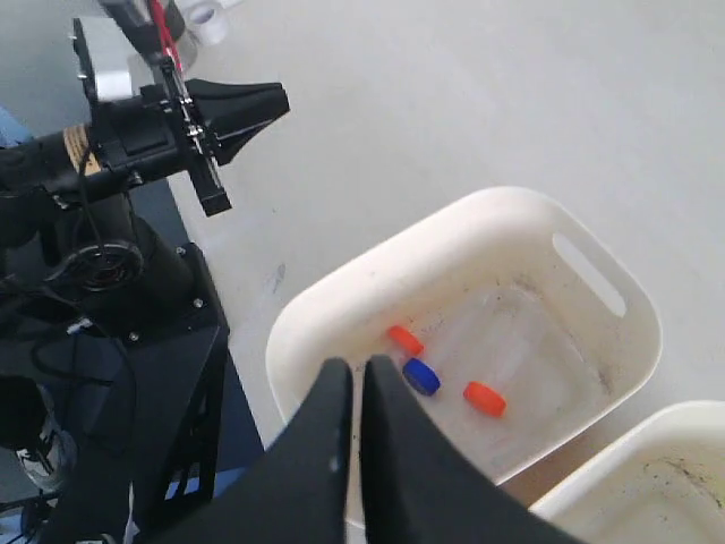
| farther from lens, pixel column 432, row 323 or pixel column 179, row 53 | pixel column 179, row 53 |
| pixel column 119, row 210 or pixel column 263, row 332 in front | pixel column 119, row 210 |
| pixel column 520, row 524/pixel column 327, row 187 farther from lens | pixel column 327, row 187 |
